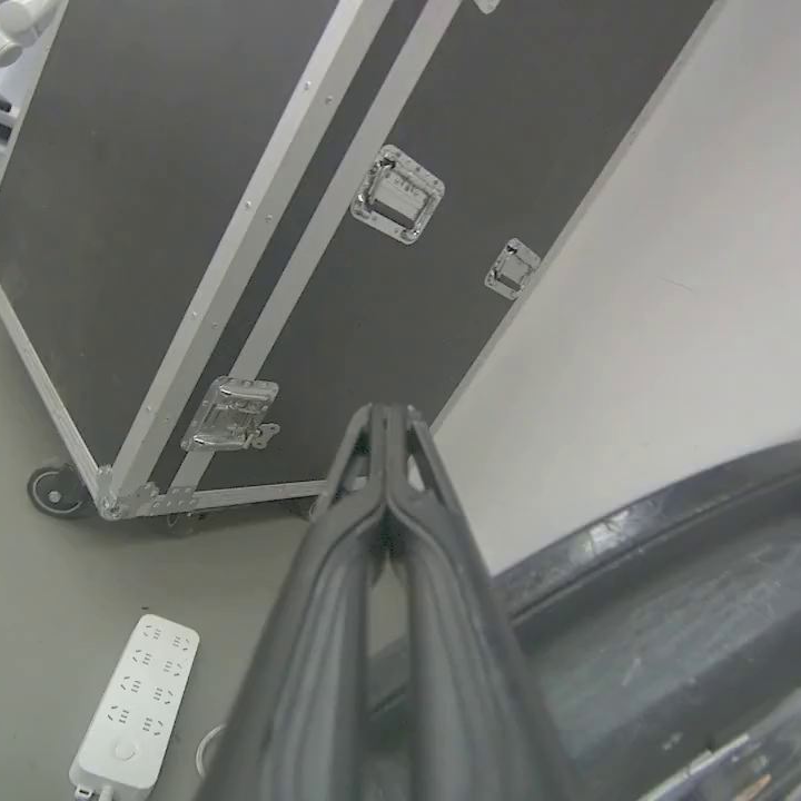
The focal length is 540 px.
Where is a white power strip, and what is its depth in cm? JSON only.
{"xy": [137, 706], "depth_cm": 68.9}
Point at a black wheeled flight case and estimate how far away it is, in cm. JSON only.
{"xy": [219, 221], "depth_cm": 70.3}
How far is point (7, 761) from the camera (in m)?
0.584
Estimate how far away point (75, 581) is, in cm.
83.9
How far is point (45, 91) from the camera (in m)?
1.081
